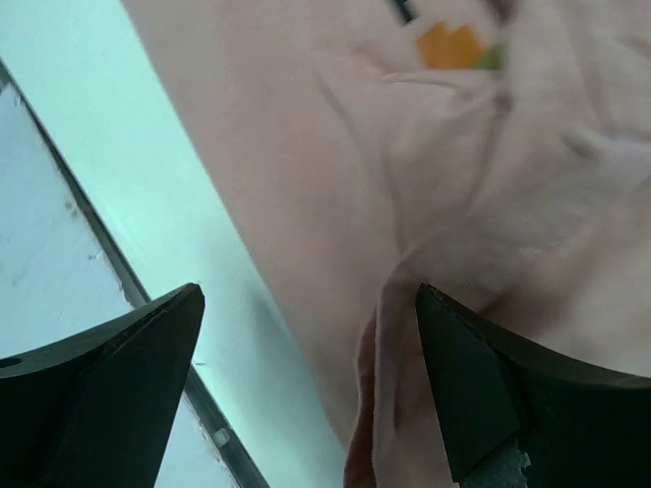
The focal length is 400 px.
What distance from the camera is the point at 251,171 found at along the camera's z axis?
0.19 metres

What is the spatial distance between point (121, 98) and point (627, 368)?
26.0 centimetres

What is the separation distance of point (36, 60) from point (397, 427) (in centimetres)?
28.8

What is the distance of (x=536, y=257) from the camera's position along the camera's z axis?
13.6 centimetres

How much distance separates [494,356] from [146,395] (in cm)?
8.7

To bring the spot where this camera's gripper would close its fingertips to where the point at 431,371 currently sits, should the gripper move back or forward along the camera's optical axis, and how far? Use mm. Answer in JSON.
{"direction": "back", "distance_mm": 19}

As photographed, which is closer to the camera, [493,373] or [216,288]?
[493,373]

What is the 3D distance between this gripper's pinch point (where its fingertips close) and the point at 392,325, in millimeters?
34

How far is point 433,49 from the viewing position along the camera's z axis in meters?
0.15

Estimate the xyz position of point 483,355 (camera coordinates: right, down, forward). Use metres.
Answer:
(0.035, 0.024, 0.089)

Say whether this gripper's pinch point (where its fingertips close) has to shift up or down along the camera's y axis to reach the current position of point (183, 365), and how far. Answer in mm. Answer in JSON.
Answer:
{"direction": "down", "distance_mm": 21}

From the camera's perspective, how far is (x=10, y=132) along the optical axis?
25.4 cm

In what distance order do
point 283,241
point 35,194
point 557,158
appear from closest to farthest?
point 557,158, point 283,241, point 35,194

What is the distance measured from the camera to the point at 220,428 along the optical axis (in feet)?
0.72

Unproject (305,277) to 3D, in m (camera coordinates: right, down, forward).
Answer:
(-0.009, 0.013, 0.187)

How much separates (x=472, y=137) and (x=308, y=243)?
82 millimetres

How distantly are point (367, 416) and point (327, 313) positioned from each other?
4.8 centimetres

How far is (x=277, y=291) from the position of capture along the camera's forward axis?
0.19 meters

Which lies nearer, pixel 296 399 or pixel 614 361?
pixel 614 361

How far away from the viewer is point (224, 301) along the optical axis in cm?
20.7

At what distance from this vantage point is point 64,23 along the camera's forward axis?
0.23m

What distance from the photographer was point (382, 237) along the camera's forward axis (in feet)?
0.56

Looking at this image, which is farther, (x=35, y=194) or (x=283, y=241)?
(x=35, y=194)

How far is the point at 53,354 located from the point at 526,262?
139mm

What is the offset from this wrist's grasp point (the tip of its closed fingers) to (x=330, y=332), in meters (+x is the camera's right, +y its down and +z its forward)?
(0.008, 0.022, 0.036)

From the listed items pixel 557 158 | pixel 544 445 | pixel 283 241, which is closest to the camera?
pixel 544 445

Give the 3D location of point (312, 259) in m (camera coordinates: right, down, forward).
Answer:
(-0.006, 0.004, 0.184)
